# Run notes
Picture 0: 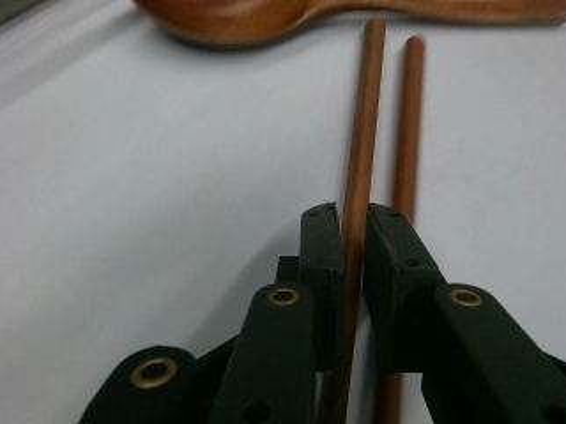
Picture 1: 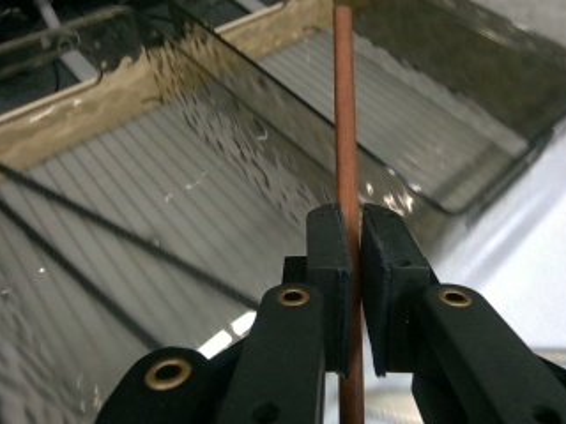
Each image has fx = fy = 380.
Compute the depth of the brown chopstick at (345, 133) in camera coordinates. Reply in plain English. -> The range from the camera to the brown chopstick at (345, 133) is 11.8 cm.
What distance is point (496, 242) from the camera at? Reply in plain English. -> The camera is separated from point (496, 242) by 24.6 cm.
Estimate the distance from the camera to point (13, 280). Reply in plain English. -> The photo places point (13, 280) at a depth of 23.6 cm.
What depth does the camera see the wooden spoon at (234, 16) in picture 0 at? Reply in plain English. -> Relative to the camera, the wooden spoon at (234, 16) in picture 0 sits at a depth of 14.1 cm.
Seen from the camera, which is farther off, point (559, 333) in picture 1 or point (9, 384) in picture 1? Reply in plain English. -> Of point (559, 333) in picture 1 and point (9, 384) in picture 1, the more remote from the camera is point (559, 333) in picture 1.
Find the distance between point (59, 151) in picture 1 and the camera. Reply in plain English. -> In camera coordinates, point (59, 151) in picture 1 has a depth of 29.4 cm.
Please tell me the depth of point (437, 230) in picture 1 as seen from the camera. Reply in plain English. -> The camera sees point (437, 230) in picture 1 at a depth of 18.0 cm.
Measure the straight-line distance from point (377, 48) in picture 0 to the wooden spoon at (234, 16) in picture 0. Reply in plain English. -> Point (377, 48) in picture 0 and the wooden spoon at (234, 16) in picture 0 sit about 5.6 cm from each other.
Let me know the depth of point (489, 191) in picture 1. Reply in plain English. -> Point (489, 191) in picture 1 lies at roughly 17.7 cm from the camera.
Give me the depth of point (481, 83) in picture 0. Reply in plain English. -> The camera is separated from point (481, 83) in picture 0 by 14.4 cm.
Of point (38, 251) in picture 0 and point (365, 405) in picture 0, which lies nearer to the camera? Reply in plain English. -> Of the two, point (38, 251) in picture 0 and point (365, 405) in picture 0, the one nearest the camera is point (365, 405) in picture 0.
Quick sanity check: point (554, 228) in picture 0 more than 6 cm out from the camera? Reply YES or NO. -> YES
